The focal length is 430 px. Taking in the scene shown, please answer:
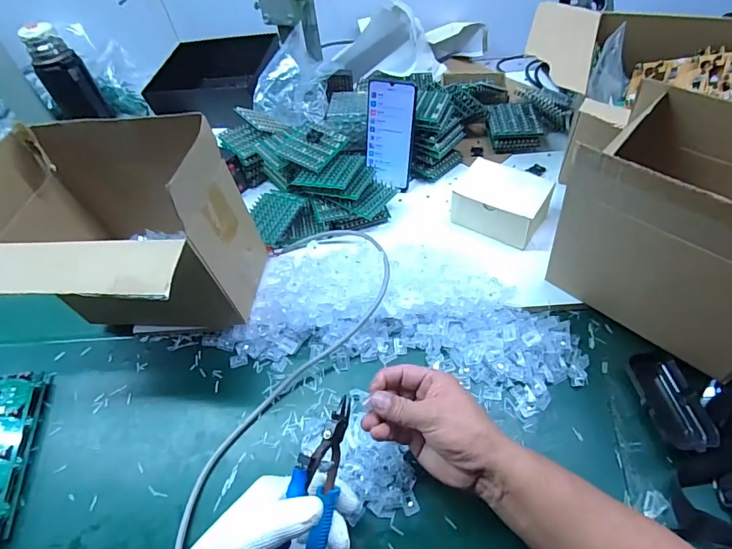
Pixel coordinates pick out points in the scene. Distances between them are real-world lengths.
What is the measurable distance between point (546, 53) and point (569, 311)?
0.350 m

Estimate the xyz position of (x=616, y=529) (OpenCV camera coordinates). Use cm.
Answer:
(21.0, 21.4, 35.2)

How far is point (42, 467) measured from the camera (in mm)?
503

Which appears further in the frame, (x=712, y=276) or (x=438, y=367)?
(x=438, y=367)

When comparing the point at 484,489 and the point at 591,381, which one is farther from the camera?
the point at 591,381

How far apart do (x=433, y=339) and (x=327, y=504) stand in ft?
0.730

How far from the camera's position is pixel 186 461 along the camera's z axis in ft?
1.615

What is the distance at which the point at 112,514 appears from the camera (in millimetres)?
468

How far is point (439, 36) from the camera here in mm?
891

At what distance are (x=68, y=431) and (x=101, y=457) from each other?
0.058m

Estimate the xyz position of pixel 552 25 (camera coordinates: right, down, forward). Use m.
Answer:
(0.262, -0.348, 0.594)

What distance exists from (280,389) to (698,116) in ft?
1.770

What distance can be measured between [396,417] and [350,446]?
0.089 meters

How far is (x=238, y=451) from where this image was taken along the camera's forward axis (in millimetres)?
495

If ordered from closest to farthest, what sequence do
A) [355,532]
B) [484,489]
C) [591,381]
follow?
[484,489] < [355,532] < [591,381]

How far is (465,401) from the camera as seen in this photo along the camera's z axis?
400mm

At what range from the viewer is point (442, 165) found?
2.330 feet

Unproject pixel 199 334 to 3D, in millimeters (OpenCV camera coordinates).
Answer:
(-222, 81, 593)

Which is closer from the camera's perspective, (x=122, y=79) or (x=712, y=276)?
(x=712, y=276)

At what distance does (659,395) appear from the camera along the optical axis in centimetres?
47.4

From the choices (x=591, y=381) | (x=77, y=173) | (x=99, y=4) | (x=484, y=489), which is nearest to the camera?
(x=484, y=489)

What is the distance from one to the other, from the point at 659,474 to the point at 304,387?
1.292ft

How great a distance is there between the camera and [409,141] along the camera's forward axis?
26.22 inches
